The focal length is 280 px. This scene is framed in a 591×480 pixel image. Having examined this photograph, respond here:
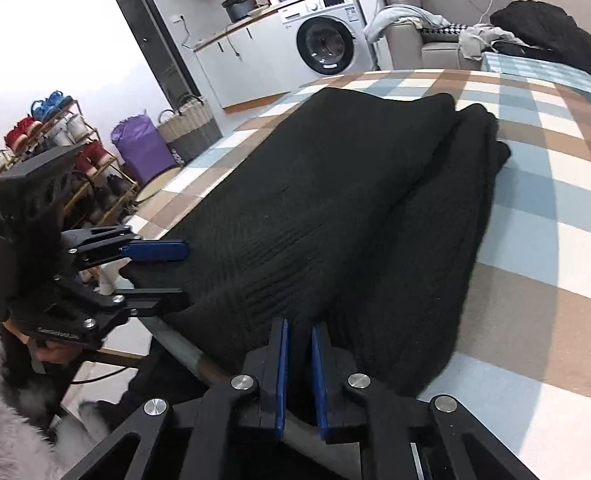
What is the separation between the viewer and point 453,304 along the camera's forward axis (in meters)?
0.126

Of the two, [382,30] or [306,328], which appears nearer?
[306,328]

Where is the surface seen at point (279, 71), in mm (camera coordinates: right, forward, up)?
(-137, 2117, 1465)

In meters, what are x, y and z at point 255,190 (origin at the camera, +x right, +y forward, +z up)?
(-0.033, 0.231, 0.041)

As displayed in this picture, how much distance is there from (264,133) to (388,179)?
0.304 meters

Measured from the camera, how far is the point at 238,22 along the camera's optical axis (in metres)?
1.880

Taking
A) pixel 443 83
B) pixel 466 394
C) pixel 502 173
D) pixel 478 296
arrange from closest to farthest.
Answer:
pixel 466 394 < pixel 478 296 < pixel 502 173 < pixel 443 83

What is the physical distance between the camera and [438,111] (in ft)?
0.695

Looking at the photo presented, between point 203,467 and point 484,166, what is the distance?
0.243 meters

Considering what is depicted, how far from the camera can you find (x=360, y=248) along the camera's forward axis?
14.4 centimetres

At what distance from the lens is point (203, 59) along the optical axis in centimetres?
234.5

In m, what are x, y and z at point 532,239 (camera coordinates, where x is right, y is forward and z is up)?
(0.170, 0.147, 0.004)

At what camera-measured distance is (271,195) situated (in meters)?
0.218

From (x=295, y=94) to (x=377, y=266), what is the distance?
0.538 metres

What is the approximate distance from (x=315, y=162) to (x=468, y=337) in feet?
0.571

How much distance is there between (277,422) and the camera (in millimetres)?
62

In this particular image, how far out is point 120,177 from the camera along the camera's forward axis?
4.539ft

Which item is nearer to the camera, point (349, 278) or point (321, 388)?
point (321, 388)

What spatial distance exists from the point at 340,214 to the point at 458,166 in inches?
4.15

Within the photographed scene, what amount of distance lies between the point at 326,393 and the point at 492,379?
0.100 meters

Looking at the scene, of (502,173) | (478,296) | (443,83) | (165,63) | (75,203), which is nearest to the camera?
(478,296)

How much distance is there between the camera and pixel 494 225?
16.8cm

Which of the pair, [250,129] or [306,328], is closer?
[306,328]
